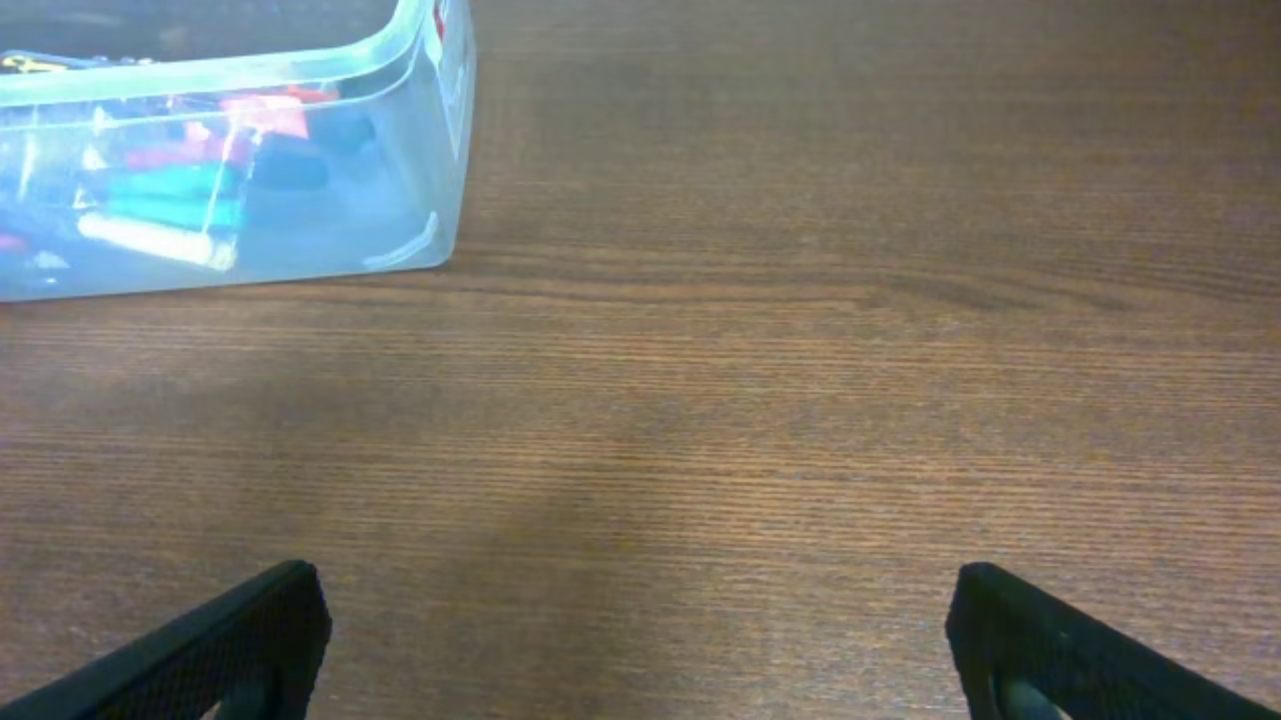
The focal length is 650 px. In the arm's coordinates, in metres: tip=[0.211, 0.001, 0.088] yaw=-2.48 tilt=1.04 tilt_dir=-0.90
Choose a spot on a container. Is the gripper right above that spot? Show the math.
Container: at (237, 133)
Where the gripper would land: (640, 698)
Gap right in the image ≈ -0.127 m
Gap up in the image ≈ 0.147 m
Image right, in the arm's axes = (cos(yaw), sin(yaw)) = (cos(-2.48), sin(-2.48)) = (-0.789, -0.614)
Image up, in the arm's axes = (-sin(yaw), cos(yaw)) = (0.614, -0.789)
Move = gap right × image right + gap up × image up = -0.127 × (-0.789, -0.614) + 0.147 × (0.614, -0.789) = (0.190, -0.038) m
Target = tip + move = (0.211, 0.001) + (0.190, -0.038) = (0.401, -0.037) m
Length of the move = √(0.190² + (-0.038)²) = 0.194 m
Lined up (within 0.02 m)? 0.194 ≥ 0.02, so no
